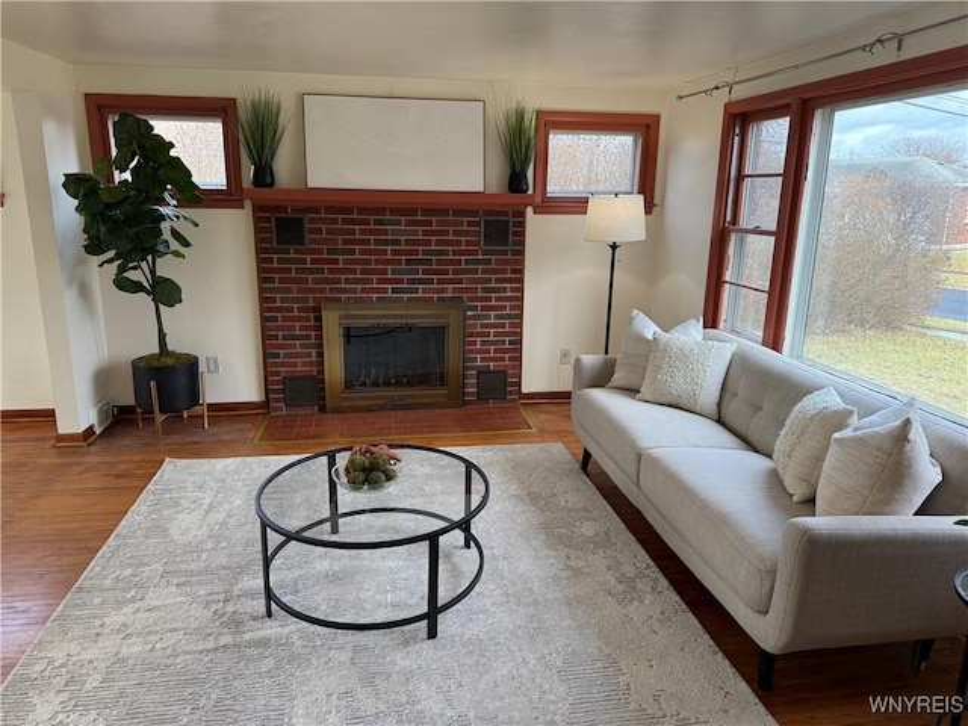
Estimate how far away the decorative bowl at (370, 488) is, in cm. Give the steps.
Endpoints: (332, 475), (398, 477)
Physical size: about 25.2 cm
Size in the image = sqrt((398 - 332)^2 + (477 - 475)^2) = 66 px
Focal length: about 630 px
Distance from the camera = focal length * physical size / size in the image = 630 * 25.2 / 66 = 240.5 cm
